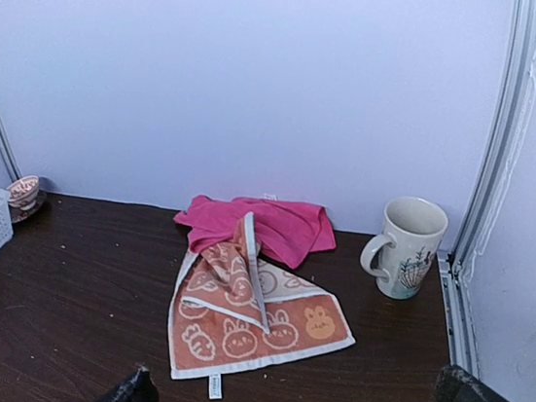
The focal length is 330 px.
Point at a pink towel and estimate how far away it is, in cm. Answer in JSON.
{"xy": [293, 230], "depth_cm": 58.5}
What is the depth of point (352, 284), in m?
0.516
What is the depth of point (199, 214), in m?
0.603
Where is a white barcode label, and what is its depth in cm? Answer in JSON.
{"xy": [215, 393], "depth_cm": 36.4}
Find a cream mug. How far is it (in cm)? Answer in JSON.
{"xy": [416, 223], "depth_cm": 47.7}
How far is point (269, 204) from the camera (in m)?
0.590
